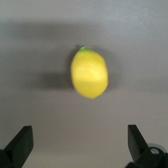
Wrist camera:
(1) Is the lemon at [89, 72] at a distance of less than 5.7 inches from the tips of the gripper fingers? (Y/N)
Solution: Y
